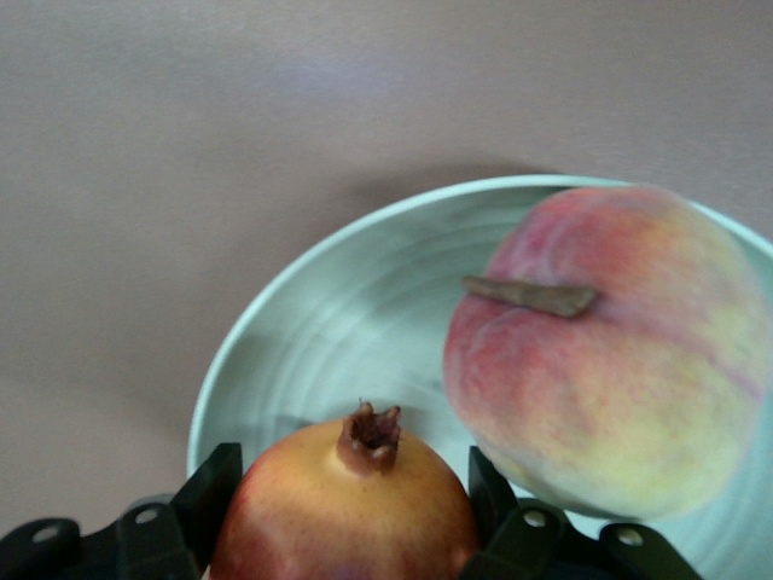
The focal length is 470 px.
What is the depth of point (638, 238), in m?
0.10
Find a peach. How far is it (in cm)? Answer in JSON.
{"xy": [604, 364], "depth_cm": 9.6}
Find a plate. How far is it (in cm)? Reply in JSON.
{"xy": [352, 313], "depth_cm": 16.3}
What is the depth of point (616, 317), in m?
0.10
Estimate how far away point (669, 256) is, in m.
0.10
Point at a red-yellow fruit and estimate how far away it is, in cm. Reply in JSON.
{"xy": [352, 509], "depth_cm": 10.8}
